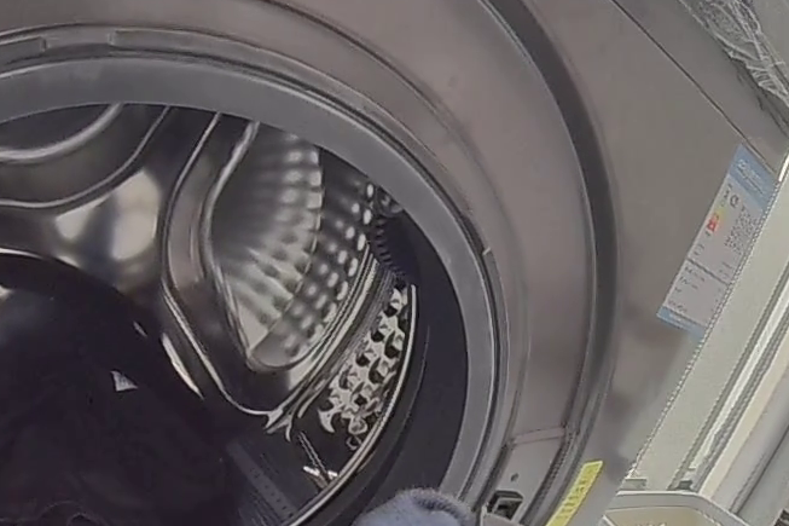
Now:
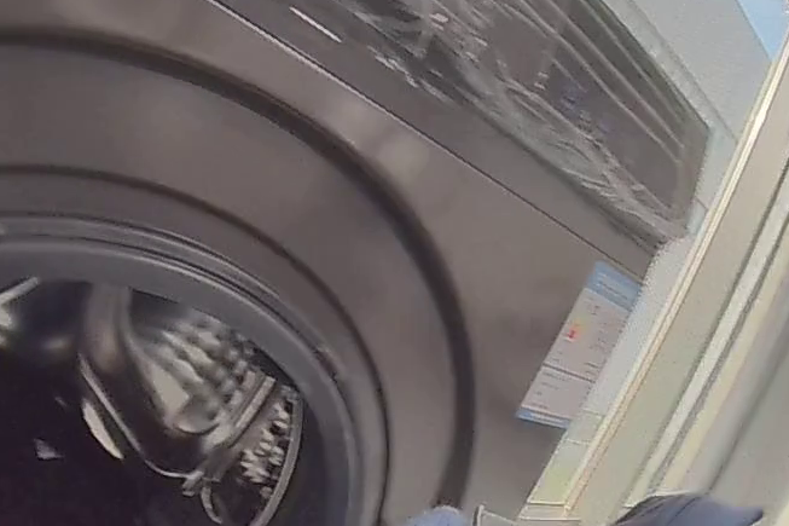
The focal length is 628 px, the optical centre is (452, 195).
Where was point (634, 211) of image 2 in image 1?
[776, 90]
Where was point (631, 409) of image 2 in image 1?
[697, 367]
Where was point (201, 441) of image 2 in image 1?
[285, 377]
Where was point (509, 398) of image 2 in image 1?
[650, 294]
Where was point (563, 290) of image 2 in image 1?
[707, 173]
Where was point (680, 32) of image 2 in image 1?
out of view
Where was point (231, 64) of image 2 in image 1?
out of view
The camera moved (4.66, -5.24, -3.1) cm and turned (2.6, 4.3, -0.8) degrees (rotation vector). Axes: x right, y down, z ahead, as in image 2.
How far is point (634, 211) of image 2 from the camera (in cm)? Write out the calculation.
Same point in image 1: (776, 90)
Lens distortion: too large to triangulate
Depth by eye ≈ 37.8 cm
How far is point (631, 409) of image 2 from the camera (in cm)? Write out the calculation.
Same point in image 1: (697, 367)
Lens distortion: too large to triangulate
Depth by eye ≈ 200.9 cm
